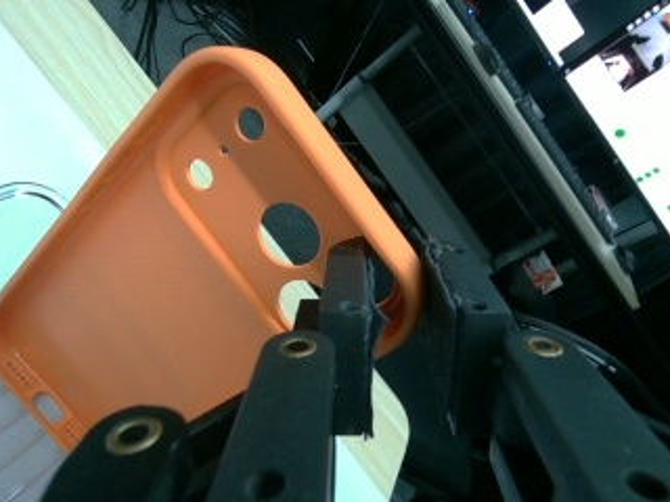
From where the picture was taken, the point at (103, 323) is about 13.5 centimetres away.
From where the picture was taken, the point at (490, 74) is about 103.2 centimetres away.
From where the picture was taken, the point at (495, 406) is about 7.3 centimetres away.
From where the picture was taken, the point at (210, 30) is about 168.6 centimetres away.
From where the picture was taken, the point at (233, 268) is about 10.4 centimetres away.
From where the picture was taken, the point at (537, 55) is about 136.7 centimetres away.
